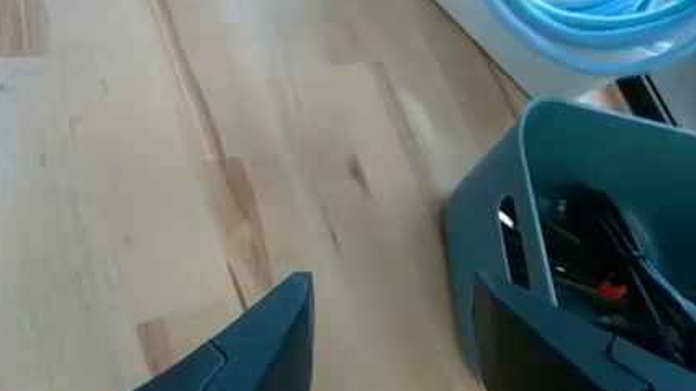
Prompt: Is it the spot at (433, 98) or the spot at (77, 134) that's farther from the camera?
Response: the spot at (433, 98)

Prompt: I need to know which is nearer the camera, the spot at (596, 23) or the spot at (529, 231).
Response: the spot at (529, 231)

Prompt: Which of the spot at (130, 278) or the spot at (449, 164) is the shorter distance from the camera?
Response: the spot at (130, 278)

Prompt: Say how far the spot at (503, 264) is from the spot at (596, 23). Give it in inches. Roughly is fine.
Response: about 7 in

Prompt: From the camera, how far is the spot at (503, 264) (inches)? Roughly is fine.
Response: about 9 in

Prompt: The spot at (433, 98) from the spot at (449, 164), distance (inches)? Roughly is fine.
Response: about 2 in

